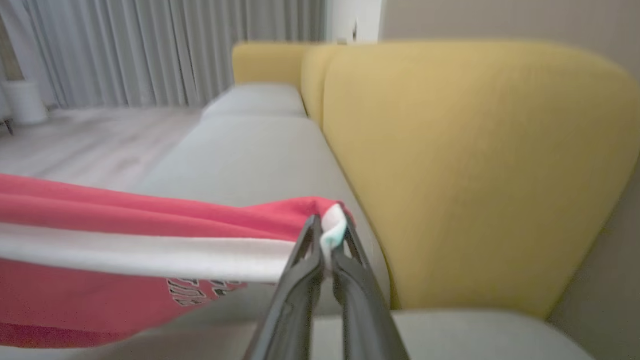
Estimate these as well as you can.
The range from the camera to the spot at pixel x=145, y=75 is 309.0cm.
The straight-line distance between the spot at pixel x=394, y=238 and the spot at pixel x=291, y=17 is 318.1cm.
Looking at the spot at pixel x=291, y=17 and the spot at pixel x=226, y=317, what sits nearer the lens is the spot at pixel x=226, y=317.
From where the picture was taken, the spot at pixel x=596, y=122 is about 34.0cm away.
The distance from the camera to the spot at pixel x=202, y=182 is 65.5cm.
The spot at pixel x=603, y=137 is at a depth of 34.6cm.
